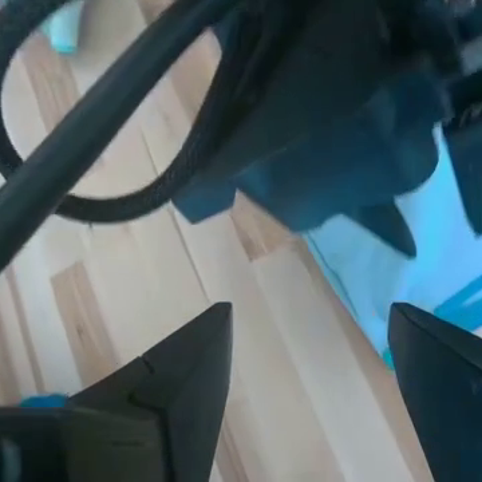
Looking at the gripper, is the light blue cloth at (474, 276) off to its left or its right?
right
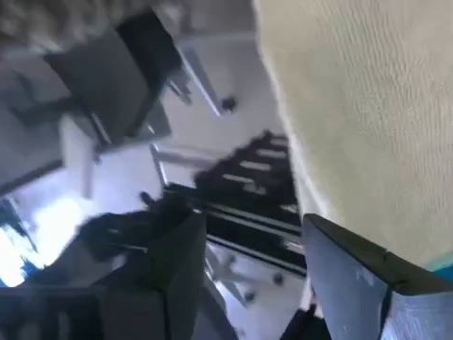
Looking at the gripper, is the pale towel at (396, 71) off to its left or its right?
right
